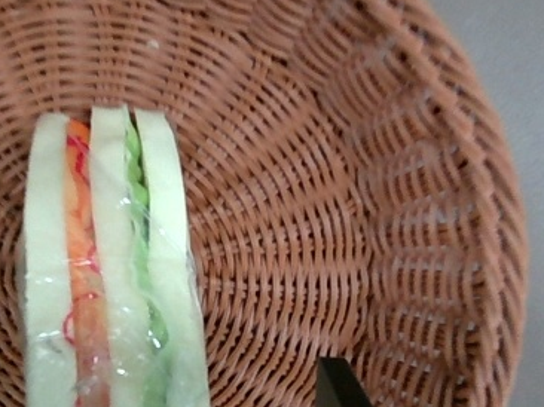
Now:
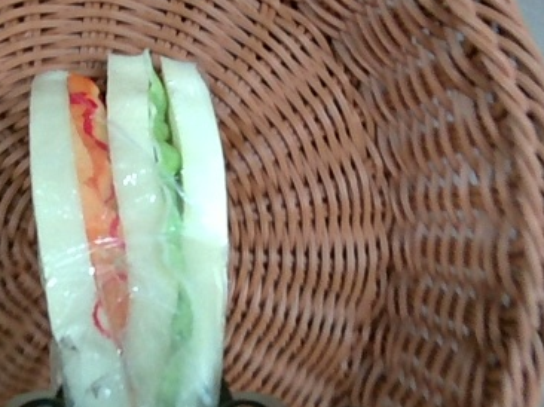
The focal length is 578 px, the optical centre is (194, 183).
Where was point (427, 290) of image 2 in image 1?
[403, 317]
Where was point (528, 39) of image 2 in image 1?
[485, 98]
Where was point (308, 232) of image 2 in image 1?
[296, 264]
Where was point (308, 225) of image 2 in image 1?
[296, 257]
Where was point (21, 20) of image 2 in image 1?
[42, 72]
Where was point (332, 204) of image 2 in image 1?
[317, 239]
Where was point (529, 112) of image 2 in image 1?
[486, 161]
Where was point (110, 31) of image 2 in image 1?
[121, 84]
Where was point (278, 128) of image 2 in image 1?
[269, 171]
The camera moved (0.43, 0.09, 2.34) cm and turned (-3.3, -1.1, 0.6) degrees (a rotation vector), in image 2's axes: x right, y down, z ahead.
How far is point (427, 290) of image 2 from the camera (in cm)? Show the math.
Same point in image 1: (403, 317)
Lens distortion: small
Corrected for the turn = (403, 317) rotated by (3.3, 1.1, -0.6) degrees = (414, 281)
Disparity in x = 414 - 427 = -13 px
Pixels from centre = 414 - 194 = 220 px
Depth = (focal length · move right - pixels from centre · move ahead) / disparity = (578 · 0.43 - 220 · 2.34) / (-13) = (248.54 - 514.8) / (-13) = -266.26 / (-13) = 20.5 cm
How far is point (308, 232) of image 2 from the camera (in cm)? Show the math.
Same point in image 1: (296, 264)
Lens distortion: small
Corrected for the turn = (296, 264) rotated by (3.3, 1.1, -0.6) degrees = (307, 229)
Disparity in y = 229 - 232 = -3 px, too small to triangulate
Depth ≈ 20.7 cm
